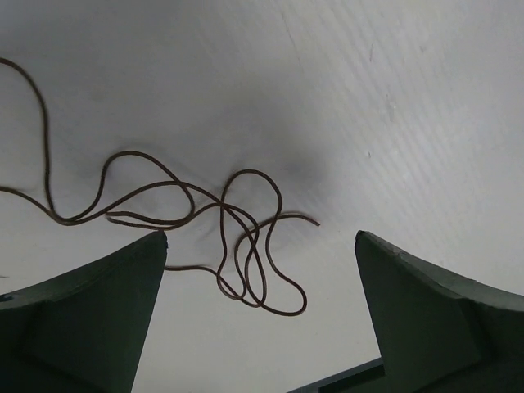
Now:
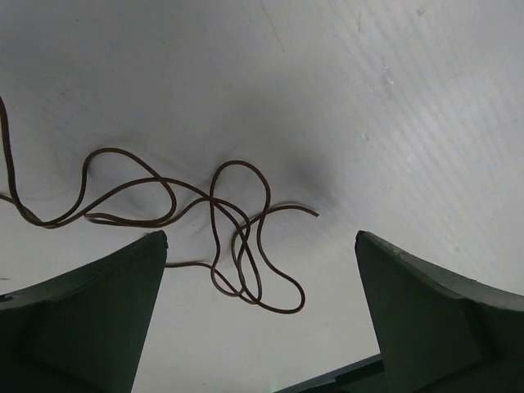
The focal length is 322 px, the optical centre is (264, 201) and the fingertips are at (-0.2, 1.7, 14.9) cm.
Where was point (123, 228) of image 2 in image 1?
[134, 228]
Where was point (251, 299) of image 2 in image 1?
[255, 301]
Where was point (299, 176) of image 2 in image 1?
[305, 187]
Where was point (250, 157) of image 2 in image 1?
[263, 167]
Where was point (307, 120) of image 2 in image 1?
[317, 136]
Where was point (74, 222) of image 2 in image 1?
[94, 220]
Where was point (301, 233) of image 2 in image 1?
[303, 241]
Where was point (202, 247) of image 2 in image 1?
[206, 250]
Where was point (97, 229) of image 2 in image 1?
[111, 229]
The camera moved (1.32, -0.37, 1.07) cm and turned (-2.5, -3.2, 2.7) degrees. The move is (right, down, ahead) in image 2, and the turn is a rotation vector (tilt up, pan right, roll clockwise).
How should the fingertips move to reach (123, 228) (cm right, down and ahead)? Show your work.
Match in image 1: (134, 228)
Lens distortion: small
With the camera's turn undone = (134, 228) rotated by (2.5, 3.2, -2.7) degrees = (156, 219)
Disparity in x = 156 − 123 = 33 px
Pixels from centre = 156 − 264 = -108 px
Depth = (focal length × move right − pixels from centre × move ahead) ÷ disparity = (322 × 1.32 − (-108) × 1.07) ÷ 33 = (425.04 − (-115.56)) ÷ 33 = 540.6 ÷ 33 = 16.4 cm
Right of the camera = (x − centre x) × depth ÷ focal length = (123 − 264) × 16.4 ÷ 322 = -7.2 cm
Down from the camera = (y − centre y) × depth ÷ focal length = (228 − 201) × 16.4 ÷ 322 = 1.4 cm
Offset = (right, down, depth) − fingertips = (-7.2, 1.4, 16.4) − (-0.2, 1.7, 14.9) = (-7.0, -0.3, 1.5) cm
Would closing now pinch that exact spot? no
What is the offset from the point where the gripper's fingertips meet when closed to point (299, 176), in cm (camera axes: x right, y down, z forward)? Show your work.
Match in image 1: (305, 187)
Lens distortion: small
With the camera's turn undone = (305, 187) rotated by (2.5, 3.2, -2.7) degrees = (323, 170)
Disparity in x = 323 − 299 = 24 px
Pixels from centre = 323 − 264 = 59 px
Depth = (focal length × move right − pixels from centre × move ahead) ÷ disparity = (322 × 1.32 − 59 × 1.07) ÷ 24 = (425.04 − 63.13) ÷ 24 = 361.91 ÷ 24 = 15.1 cm
Right of the camera = (x − centre x) × depth ÷ focal length = (299 − 264) × 15.1 ÷ 322 = 1.6 cm
Down from the camera = (y − centre y) × depth ÷ focal length = (176 − 201) × 15.1 ÷ 322 = -1.2 cm
Offset = (right, down, depth) − fingertips = (1.6, -1.2, 15.1) − (-0.2, 1.7, 14.9) = (1.8, -2.9, 0.2) cm
Would closing now pinch that exact spot? no
